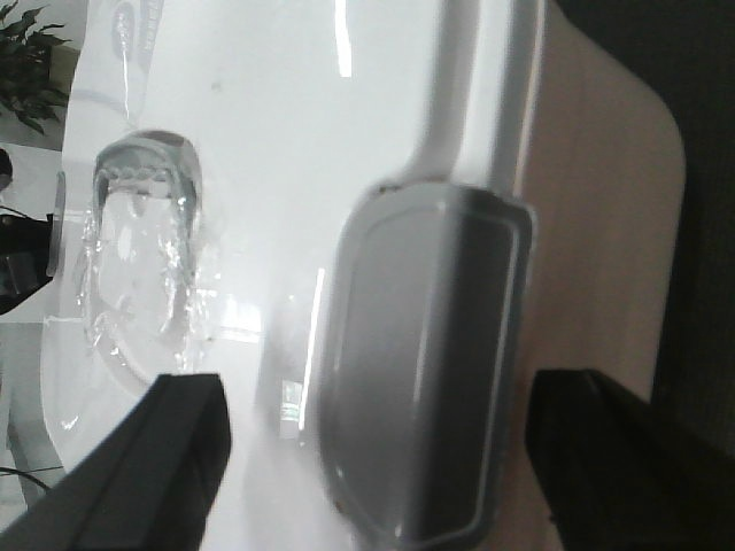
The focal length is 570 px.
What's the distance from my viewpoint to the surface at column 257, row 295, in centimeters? Close to 13 centimeters.
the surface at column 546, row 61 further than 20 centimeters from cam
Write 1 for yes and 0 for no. 0
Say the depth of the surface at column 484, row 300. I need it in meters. Looks like 0.09 meters.
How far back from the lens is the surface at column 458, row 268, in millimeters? The depth is 84 millimeters.
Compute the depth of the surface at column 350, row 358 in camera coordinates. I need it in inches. I'd say 4 inches.
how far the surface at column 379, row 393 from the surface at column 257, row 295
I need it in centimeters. Looks like 5 centimeters.
